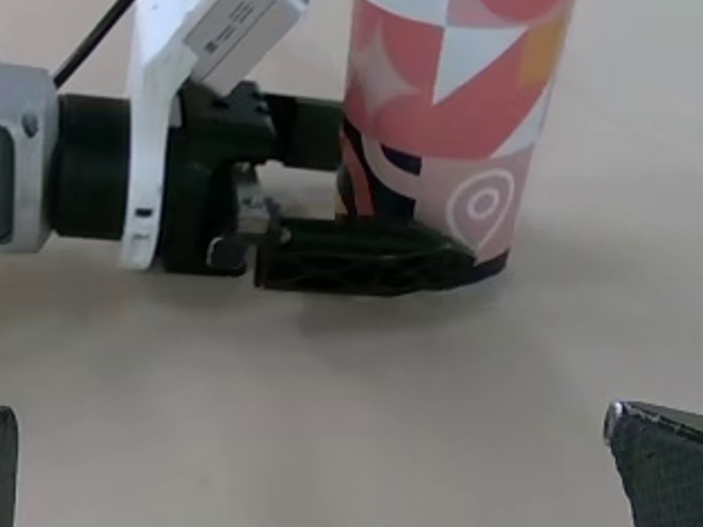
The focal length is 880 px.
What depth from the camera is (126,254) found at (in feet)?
0.93

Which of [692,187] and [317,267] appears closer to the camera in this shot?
[317,267]

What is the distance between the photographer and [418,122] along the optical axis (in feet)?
0.93

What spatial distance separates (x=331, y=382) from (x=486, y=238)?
3.19 inches

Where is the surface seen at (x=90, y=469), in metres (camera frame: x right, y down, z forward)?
(-0.073, 0.058, 0.236)

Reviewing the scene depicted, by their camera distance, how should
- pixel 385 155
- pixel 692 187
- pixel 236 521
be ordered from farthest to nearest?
pixel 692 187
pixel 385 155
pixel 236 521

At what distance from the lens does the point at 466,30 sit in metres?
0.27

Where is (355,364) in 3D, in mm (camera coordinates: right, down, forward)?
(1, 33, 279)

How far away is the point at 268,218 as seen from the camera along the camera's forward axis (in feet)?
0.92

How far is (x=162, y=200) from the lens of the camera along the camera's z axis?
0.915ft

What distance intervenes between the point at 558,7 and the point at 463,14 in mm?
29

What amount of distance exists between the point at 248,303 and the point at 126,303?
42mm

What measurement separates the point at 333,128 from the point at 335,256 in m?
0.06

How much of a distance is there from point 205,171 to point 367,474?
0.11 m

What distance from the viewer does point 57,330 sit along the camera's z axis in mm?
281

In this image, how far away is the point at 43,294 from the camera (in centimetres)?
29.6

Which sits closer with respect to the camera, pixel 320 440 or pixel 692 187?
pixel 320 440

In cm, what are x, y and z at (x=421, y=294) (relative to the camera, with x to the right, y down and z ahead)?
(2.4, 1.2, 31.2)

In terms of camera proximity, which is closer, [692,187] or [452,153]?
[452,153]

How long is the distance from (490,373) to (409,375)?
2.6 centimetres

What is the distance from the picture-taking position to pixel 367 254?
0.956 ft

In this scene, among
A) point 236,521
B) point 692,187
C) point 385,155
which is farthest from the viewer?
point 692,187

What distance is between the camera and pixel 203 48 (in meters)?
0.26
